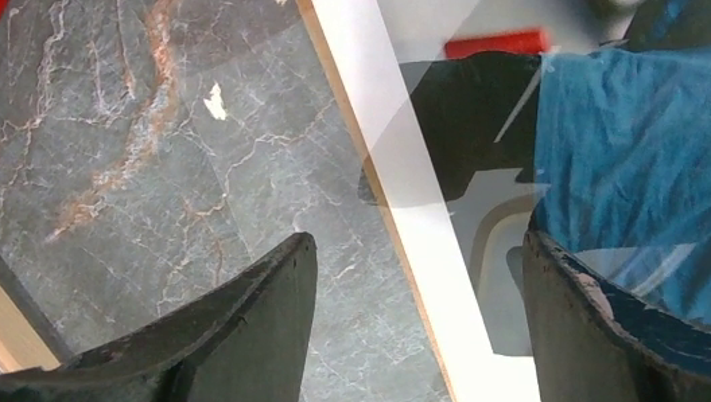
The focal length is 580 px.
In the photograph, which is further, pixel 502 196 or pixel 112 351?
pixel 502 196

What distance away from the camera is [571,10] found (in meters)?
0.118

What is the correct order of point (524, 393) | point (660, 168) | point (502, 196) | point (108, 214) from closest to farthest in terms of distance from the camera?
point (660, 168), point (502, 196), point (524, 393), point (108, 214)

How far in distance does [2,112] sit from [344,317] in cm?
13.2

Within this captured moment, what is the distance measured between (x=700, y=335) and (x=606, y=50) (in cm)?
6.6

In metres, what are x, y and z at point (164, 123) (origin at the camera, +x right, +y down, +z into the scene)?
(-0.056, -0.023, 0.179)

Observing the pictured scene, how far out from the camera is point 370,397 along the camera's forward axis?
7.82 inches

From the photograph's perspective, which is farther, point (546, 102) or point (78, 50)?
point (78, 50)

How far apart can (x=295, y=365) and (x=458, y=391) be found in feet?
0.245

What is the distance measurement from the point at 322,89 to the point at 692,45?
0.291 ft

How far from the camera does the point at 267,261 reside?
12.4cm

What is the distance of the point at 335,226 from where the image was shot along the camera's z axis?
0.172 meters

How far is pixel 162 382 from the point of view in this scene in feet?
0.220

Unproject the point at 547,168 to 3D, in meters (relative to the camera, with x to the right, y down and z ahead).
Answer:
(0.047, -0.008, 0.137)

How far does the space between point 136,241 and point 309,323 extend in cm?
9.2

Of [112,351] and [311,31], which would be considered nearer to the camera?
[112,351]

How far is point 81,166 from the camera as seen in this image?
0.661 ft

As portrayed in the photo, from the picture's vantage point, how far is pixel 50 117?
7.74 inches

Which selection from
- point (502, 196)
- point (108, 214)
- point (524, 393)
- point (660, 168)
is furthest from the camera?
point (108, 214)

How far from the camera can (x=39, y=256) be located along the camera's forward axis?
23.2 centimetres

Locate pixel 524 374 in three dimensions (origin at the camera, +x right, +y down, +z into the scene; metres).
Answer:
(0.050, 0.051, 0.168)

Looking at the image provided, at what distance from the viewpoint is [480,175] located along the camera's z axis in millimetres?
145
